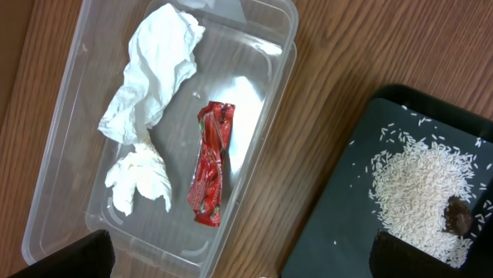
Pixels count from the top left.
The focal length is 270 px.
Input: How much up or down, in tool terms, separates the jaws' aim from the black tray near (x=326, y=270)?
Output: Down: 19.7cm
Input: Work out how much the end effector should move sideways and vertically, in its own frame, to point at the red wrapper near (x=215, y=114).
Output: Left: 2.9cm, down: 2.3cm
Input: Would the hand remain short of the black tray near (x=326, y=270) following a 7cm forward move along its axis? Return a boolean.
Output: True
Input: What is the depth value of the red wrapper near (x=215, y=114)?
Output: 30.7cm
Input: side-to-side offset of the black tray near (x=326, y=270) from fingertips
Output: Right: 10.3cm
